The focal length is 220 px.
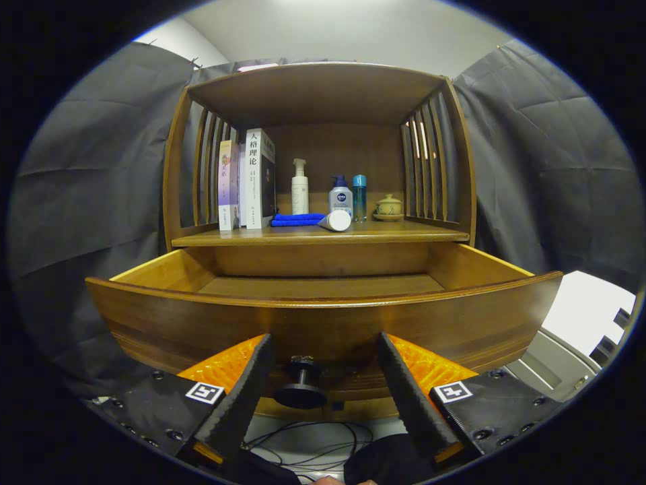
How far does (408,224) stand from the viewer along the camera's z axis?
0.487 metres

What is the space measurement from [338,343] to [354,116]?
67.0cm

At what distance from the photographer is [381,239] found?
0.325m

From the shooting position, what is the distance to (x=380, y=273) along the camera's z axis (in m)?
0.467

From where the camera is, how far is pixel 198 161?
40.9 cm

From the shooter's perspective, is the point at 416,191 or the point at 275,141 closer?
the point at 416,191

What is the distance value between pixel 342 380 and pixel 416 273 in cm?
38.1

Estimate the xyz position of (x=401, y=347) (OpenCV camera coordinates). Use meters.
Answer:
(0.048, 0.073, 0.115)

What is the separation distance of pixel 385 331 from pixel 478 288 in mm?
83

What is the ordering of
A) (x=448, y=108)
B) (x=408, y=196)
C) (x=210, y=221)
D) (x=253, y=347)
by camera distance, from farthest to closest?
1. (x=408, y=196)
2. (x=210, y=221)
3. (x=448, y=108)
4. (x=253, y=347)

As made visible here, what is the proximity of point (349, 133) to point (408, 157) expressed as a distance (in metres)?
0.205

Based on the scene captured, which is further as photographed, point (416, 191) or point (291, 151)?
point (291, 151)

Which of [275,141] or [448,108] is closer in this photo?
[448,108]

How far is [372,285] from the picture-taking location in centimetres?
41.4

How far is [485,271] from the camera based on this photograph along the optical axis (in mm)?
251

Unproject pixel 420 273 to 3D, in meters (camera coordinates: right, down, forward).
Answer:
(0.222, 0.081, 0.466)

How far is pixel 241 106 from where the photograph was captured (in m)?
0.438

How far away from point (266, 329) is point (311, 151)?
629 millimetres

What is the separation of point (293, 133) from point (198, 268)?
0.536 meters

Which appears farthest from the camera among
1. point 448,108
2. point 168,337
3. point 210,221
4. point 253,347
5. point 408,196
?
point 408,196

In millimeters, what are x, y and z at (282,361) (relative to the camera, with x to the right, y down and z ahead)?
(-31, 103, 142)

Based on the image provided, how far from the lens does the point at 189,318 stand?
14.0 centimetres

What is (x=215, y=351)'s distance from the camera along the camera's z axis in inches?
5.68
